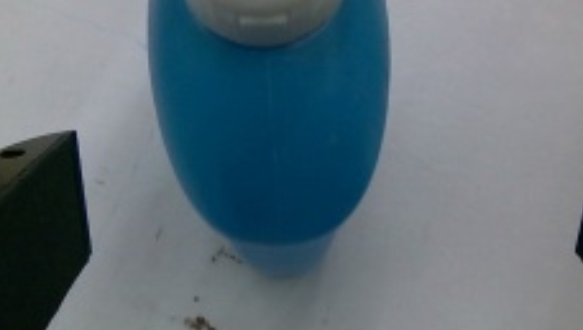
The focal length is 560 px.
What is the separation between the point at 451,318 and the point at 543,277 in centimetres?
4.8

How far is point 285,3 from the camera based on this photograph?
3.50 inches

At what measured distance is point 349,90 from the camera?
0.11 metres

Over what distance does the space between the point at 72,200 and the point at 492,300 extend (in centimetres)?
21.8

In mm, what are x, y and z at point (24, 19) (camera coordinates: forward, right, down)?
(294, -145, -79)

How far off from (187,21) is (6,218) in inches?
1.93

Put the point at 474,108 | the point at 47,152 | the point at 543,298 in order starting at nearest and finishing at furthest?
the point at 47,152
the point at 543,298
the point at 474,108

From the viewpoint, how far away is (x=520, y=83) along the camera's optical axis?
11.28 inches

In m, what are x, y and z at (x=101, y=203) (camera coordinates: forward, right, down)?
(0.271, -0.093, 0.019)

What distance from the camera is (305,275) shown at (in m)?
0.26

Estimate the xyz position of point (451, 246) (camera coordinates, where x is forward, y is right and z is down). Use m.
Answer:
(0.266, 0.076, 0.039)

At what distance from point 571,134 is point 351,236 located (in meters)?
0.12

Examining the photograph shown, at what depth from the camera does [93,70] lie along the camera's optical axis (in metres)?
0.29

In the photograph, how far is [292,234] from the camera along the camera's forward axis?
121mm

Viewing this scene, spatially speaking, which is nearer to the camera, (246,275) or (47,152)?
(47,152)

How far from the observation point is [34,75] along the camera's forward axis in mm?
287

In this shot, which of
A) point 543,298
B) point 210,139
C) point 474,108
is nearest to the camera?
point 210,139

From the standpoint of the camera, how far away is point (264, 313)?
259mm

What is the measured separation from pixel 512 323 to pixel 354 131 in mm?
189

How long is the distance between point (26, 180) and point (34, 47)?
0.784ft

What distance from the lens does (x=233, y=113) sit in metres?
0.11

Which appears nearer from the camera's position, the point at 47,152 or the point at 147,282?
the point at 47,152
